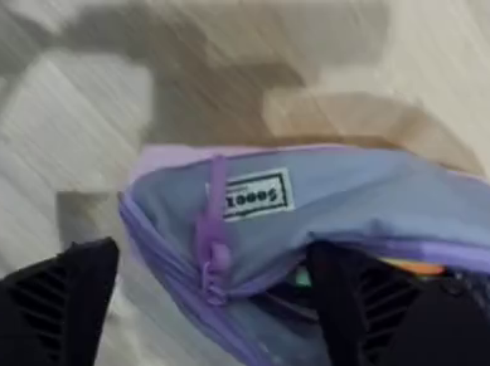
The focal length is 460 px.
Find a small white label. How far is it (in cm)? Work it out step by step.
Position in the image: (260, 190)
Edge pixels: (226, 200), (291, 188)
Size in pixels = sqrt((291 - 226)^2 + (200 - 188)^2) = 66 px
True size: about 3.0 cm
Distance = focal length * true size / size in pixels = 460 * 3.0 / 66 = 20.9 cm
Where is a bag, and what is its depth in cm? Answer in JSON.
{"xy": [226, 208], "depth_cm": 20.7}
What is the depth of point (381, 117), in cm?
25.5
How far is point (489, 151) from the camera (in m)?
0.27
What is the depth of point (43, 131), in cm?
24.3
